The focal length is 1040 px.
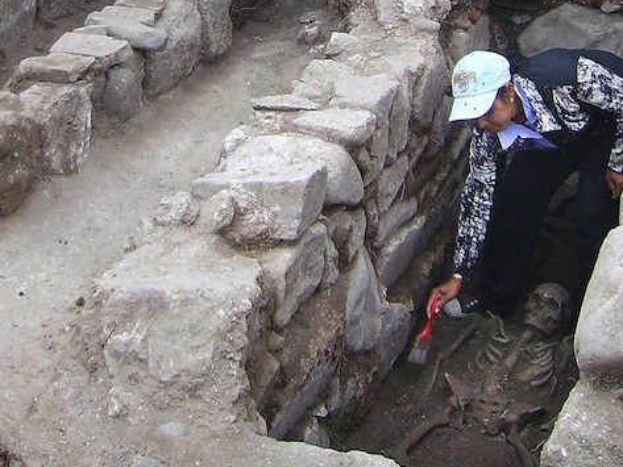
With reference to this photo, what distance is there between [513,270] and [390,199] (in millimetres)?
974

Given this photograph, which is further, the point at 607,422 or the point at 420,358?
the point at 420,358

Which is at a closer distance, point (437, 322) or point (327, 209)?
point (327, 209)

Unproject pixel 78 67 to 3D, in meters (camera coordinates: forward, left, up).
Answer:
(4.58, 1.03, 0.73)

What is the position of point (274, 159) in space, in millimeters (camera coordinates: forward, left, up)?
(4012, 142, 284)

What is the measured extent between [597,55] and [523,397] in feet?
5.40

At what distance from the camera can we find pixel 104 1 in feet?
20.4

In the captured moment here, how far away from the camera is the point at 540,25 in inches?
228

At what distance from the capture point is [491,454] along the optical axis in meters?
4.59

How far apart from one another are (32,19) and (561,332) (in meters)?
3.25

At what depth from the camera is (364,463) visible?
3038 millimetres

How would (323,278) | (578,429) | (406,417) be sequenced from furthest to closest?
(406,417)
(323,278)
(578,429)

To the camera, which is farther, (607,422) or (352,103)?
(352,103)

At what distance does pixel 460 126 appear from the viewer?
5.72 meters

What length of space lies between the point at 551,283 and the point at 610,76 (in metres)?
1.28

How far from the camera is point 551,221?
5683 mm

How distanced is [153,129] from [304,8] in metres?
1.95

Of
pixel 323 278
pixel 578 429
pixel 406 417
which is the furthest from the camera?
pixel 406 417

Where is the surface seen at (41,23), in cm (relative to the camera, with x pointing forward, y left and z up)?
(572, 149, 116)

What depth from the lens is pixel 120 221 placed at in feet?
14.1

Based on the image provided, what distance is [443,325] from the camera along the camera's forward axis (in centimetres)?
539

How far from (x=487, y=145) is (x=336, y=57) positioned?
842 millimetres

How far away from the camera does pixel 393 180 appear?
15.7 feet
